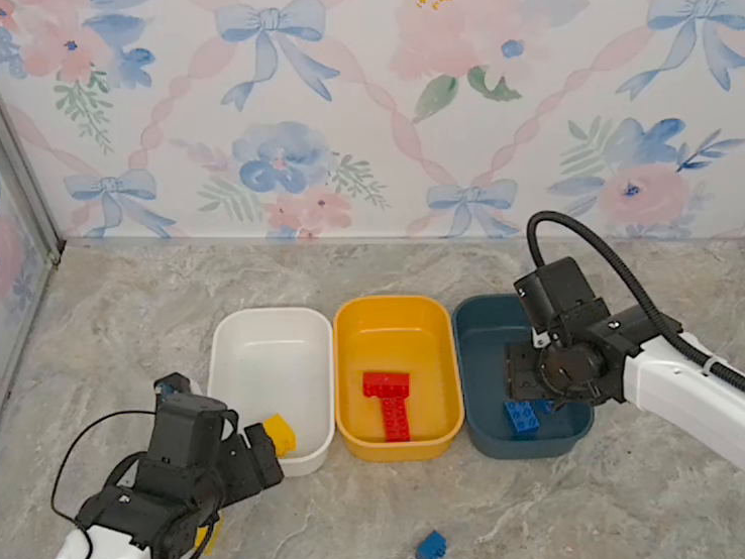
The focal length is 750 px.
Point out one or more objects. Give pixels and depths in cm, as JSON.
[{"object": "red lego brick", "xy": [376, 383], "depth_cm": 102.8}, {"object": "small blue lego brick", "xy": [434, 545], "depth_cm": 89.7}]
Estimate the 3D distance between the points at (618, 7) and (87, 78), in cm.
71.4
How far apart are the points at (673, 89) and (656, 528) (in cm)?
59.6
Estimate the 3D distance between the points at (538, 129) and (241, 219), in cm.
49.0
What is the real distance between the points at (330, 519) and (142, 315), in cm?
44.1
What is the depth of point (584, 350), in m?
0.66
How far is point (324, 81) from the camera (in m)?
1.05
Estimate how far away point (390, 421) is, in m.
1.00
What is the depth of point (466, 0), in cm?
96.1
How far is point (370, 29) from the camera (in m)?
1.00
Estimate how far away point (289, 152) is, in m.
1.14
